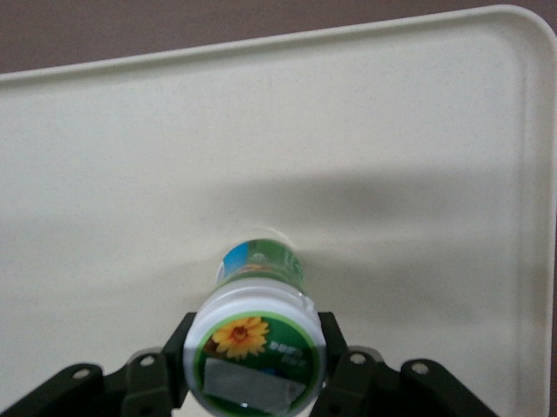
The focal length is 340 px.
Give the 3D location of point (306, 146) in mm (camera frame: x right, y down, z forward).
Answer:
(14, -36, 192)

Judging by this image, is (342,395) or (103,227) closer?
(342,395)

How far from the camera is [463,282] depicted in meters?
0.206

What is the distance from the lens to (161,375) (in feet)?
0.322

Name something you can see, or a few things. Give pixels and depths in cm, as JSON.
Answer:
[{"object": "single green gum", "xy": [258, 344], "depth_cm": 11.9}]

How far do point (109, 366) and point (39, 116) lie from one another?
163mm

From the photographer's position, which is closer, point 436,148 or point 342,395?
point 342,395

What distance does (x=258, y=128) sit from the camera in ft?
0.625

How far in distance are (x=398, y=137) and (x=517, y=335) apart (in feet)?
0.487

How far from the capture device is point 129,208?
0.200 m

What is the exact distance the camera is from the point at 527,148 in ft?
0.618

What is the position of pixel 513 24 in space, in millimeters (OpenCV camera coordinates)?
(121, -97, 174)

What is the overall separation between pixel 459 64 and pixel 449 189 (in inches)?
2.72

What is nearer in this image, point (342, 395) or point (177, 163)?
point (342, 395)

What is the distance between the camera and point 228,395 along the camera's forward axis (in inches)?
4.78

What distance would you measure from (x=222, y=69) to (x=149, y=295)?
144 millimetres

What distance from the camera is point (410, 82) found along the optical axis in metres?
0.184

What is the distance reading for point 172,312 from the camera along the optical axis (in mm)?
213
